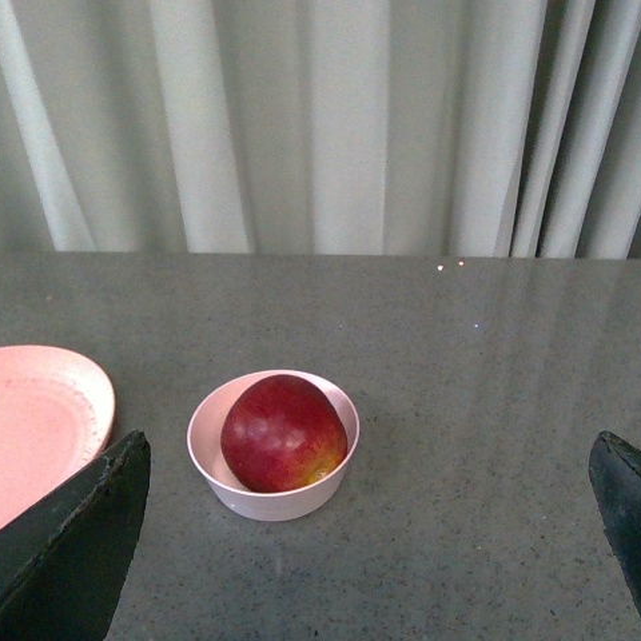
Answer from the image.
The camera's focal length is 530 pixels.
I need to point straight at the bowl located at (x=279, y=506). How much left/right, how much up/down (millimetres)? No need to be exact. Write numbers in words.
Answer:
thirty-nine millimetres to the left, then two hundred nine millimetres down
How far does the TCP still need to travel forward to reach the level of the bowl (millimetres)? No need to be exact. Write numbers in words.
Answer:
one hundred sixty-nine millimetres
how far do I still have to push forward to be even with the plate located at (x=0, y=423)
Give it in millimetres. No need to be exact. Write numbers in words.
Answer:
two hundred sixty-seven millimetres
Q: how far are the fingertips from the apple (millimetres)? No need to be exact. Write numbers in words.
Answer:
two hundred fifty-three millimetres
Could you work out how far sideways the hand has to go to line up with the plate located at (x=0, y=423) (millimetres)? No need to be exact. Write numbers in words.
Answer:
two hundred eighty-four millimetres to the left
